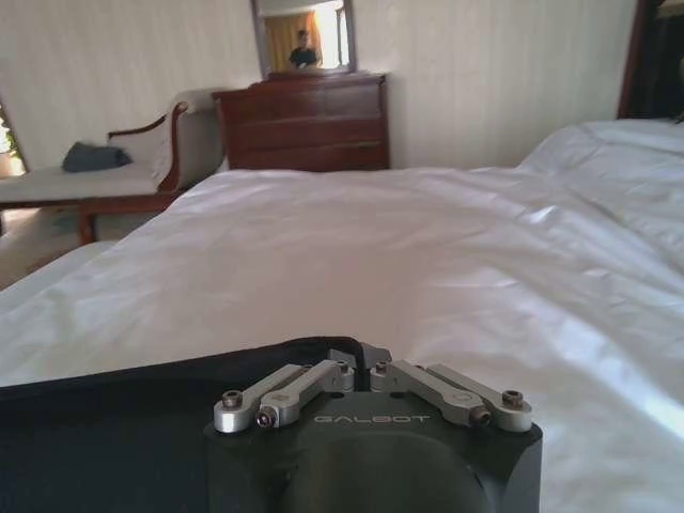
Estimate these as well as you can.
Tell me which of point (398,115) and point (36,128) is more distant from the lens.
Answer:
Point (36,128).
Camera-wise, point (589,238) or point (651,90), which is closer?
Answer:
Point (589,238).
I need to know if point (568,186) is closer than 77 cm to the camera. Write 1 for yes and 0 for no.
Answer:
0
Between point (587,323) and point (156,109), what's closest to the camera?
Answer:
Point (587,323).
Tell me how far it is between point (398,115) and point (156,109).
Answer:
About 195 cm.
